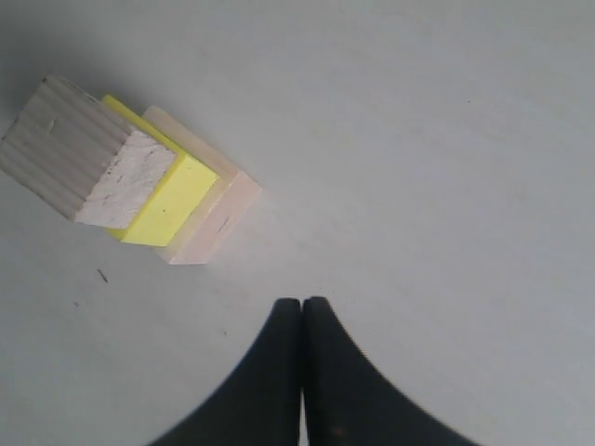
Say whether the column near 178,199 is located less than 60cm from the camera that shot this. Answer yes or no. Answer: yes
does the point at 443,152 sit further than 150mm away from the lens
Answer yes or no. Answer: yes
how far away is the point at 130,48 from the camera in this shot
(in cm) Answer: About 41.5cm.
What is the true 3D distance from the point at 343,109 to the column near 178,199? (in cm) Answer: Looks like 17.5cm.
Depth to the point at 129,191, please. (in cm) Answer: That's 22.4cm.
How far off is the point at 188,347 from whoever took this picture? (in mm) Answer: About 377mm from the camera.
